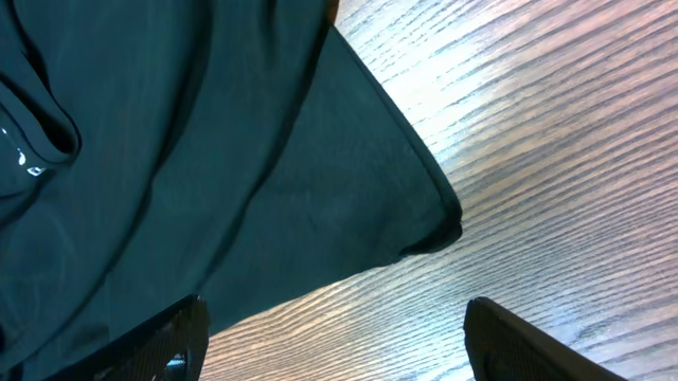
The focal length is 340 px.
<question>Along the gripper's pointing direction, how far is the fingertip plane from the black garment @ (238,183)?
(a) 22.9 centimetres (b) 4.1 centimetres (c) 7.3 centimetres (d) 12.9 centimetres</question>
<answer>(d) 12.9 centimetres</answer>
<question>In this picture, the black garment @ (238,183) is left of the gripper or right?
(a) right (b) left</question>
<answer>(b) left</answer>
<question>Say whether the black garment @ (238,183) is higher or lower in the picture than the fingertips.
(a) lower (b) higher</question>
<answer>(b) higher</answer>
